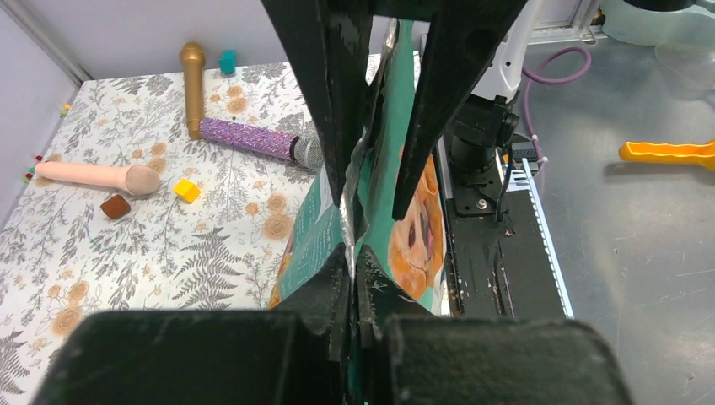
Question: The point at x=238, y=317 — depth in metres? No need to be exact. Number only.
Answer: 0.03

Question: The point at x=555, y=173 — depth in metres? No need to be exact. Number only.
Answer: 0.53

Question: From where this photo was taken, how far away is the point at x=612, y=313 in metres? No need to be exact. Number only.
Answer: 0.43

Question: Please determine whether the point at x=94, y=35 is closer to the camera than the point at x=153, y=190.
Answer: No

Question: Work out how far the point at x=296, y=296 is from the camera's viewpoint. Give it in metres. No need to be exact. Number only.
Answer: 0.09

